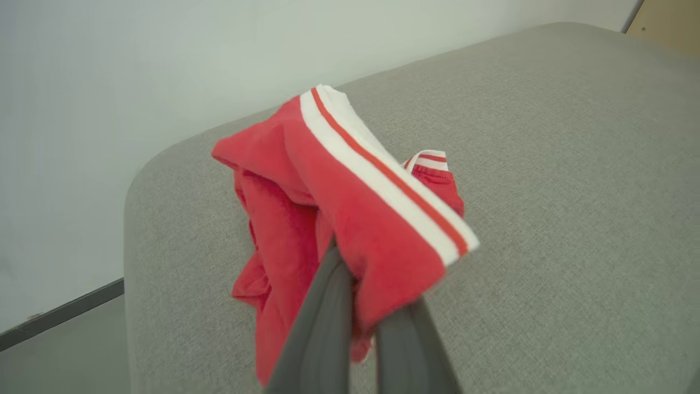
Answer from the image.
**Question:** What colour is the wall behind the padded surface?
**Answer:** White or pale grey

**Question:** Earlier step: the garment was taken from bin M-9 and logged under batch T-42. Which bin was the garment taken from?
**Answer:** Bin M-9

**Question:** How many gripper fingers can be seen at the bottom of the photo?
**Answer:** Two

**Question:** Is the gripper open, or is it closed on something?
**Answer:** The gripper is closed on the fabric, pinching it between its fingers.

**Question:** distance camera the grey seat located at [546, 163]
Tell me briefly.
**Answer:** 8.4 in from the camera.

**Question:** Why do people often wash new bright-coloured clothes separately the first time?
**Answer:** The dye can run and stain other clothes in the wash.

